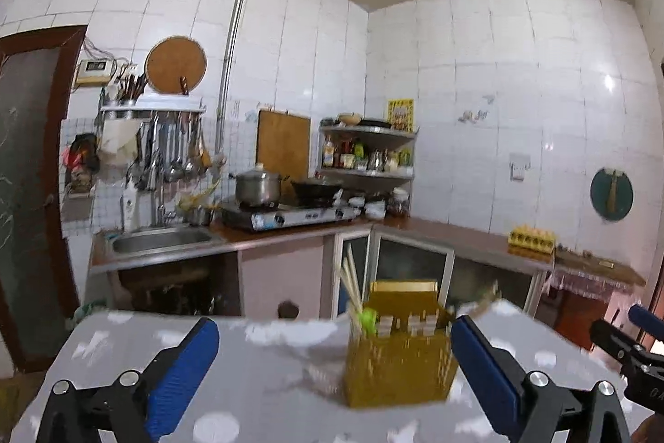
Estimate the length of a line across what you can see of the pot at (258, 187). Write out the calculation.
Actual size ≈ 18.8 cm
Edges: (254, 169), (264, 205)
Apparent size = √((264 − 254)² + (205 − 169)²) = 37 px
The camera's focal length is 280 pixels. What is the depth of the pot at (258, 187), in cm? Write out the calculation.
Depth = focal length × actual size ÷ apparent size = 280 × 18.8 ÷ 37 = 142.3 cm
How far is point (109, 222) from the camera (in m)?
1.125
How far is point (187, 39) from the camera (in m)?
1.131
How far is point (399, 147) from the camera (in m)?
2.127
